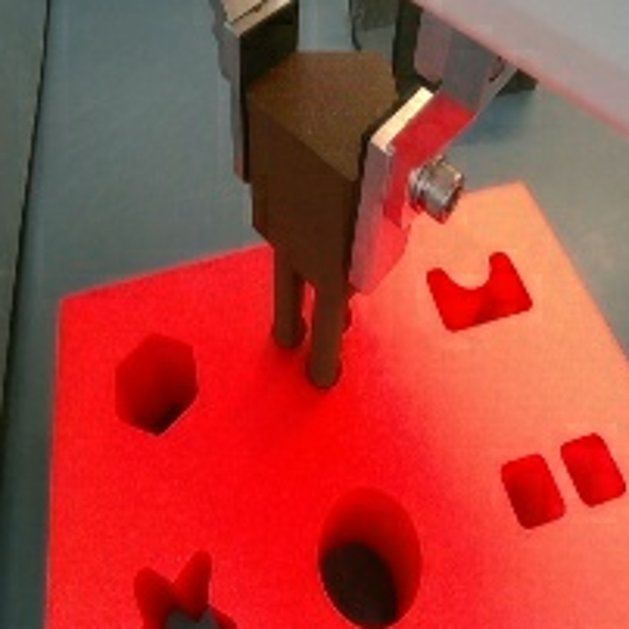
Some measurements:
Q1. Find the depth of the flat red block near [425, 493].
A1. 18.0 centimeters

Q2. What's the camera depth reading for point [322, 169]?
A2. 12.7 centimeters

Q3. How far back from the lens is point [552, 207]?
A3. 31.8 centimeters

